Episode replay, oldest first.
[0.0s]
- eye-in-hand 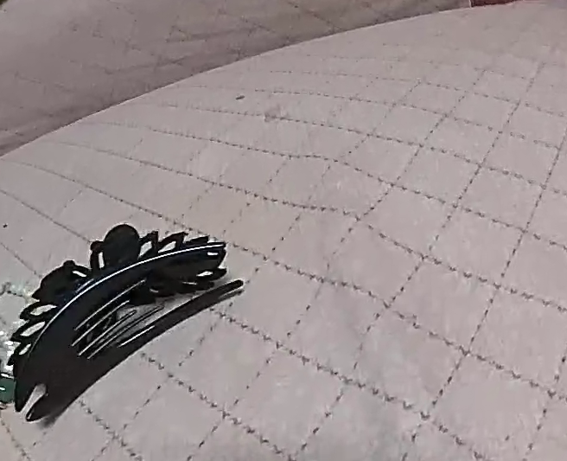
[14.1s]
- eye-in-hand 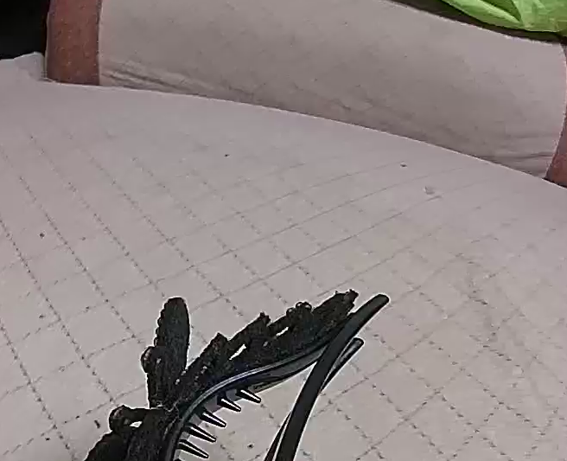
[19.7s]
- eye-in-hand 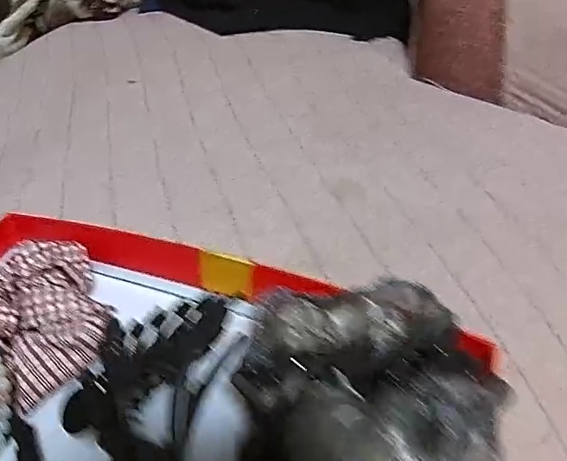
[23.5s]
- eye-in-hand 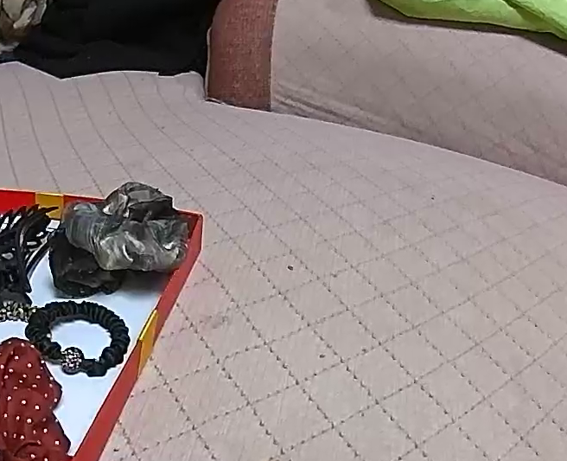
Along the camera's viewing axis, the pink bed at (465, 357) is 32.8 centimeters out.
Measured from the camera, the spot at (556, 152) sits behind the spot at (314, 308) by 31.1 centimeters.
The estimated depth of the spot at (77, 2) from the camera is 76.5 centimeters.
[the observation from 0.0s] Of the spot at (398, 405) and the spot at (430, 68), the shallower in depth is the spot at (398, 405).
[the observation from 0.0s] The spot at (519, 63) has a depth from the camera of 34.0 centimeters.
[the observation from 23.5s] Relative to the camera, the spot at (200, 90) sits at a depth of 76.7 centimeters.
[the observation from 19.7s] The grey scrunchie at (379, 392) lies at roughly 15.8 centimeters from the camera.
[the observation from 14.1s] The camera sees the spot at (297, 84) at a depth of 67.8 centimeters.
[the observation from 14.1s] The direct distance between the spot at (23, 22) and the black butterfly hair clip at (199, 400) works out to 79.3 centimeters.
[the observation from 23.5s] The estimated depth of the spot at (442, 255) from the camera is 43.0 centimeters.
